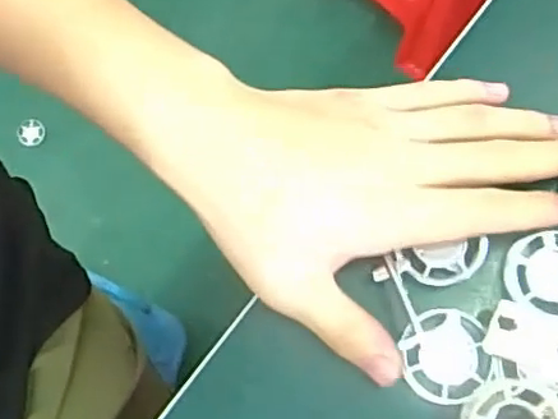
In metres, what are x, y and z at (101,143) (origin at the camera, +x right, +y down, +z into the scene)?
(-0.278, -0.103, 1.171)

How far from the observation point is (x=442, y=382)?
31.5 centimetres

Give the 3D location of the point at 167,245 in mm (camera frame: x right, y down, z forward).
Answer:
(-169, 55, 1140)

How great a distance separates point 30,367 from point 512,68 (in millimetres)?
304

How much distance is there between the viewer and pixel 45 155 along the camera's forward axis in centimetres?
116.0

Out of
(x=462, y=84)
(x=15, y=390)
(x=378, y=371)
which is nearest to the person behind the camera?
(x=378, y=371)

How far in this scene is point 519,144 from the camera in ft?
1.09

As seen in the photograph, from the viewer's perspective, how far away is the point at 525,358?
31.0 centimetres

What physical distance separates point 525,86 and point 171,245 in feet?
2.72

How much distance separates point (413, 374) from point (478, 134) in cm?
10.7

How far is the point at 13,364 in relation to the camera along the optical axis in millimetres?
412

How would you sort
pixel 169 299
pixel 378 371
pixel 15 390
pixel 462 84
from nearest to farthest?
1. pixel 378 371
2. pixel 462 84
3. pixel 15 390
4. pixel 169 299

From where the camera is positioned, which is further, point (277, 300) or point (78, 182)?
point (78, 182)

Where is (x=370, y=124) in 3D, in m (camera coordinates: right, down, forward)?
(0.039, -0.036, 0.328)

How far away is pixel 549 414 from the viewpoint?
11.82 inches

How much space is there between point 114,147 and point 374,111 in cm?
89.2

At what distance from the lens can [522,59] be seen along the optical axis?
37.2 centimetres

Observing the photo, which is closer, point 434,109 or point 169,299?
point 434,109

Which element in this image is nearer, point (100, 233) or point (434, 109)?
point (434, 109)

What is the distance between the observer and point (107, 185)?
1.16 metres

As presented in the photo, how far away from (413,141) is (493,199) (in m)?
0.04

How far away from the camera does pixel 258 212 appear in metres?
0.31
